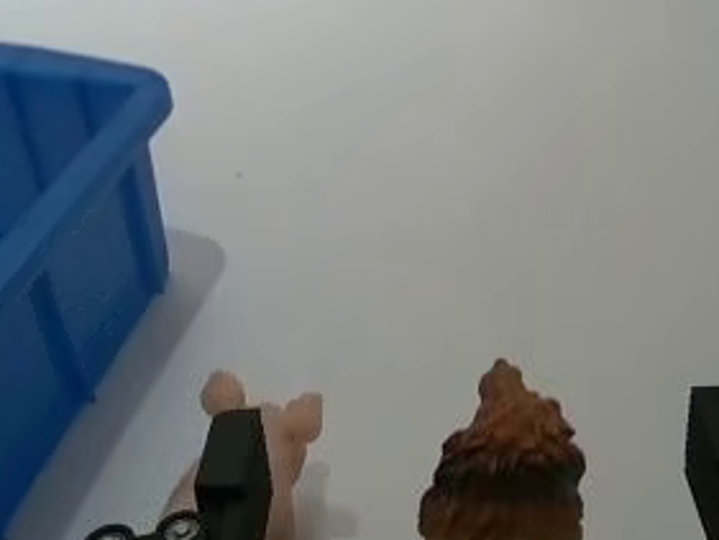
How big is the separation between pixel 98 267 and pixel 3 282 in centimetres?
5.2

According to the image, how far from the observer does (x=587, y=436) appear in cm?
29.2

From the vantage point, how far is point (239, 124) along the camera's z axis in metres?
0.408

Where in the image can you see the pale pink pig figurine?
[287,451]

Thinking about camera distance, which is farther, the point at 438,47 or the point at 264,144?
the point at 438,47

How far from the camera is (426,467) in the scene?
0.940 ft

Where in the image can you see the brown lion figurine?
(507, 523)

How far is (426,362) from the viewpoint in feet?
1.035

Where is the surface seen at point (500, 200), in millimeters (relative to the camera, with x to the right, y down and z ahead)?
(52, -26, 368)

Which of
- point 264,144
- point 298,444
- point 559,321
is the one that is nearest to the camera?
point 298,444

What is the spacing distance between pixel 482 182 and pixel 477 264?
0.143 feet

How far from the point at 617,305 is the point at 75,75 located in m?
0.185

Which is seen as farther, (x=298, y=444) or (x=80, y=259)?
(x=80, y=259)

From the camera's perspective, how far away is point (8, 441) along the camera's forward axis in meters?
0.266

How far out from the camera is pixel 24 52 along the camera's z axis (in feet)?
1.027

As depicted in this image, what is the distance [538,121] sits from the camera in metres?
0.402

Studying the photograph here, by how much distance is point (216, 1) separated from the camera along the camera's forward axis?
0.477 metres

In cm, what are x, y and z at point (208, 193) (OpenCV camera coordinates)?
(-5.5, -2.9, 37.8)

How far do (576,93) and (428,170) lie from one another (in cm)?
8.1
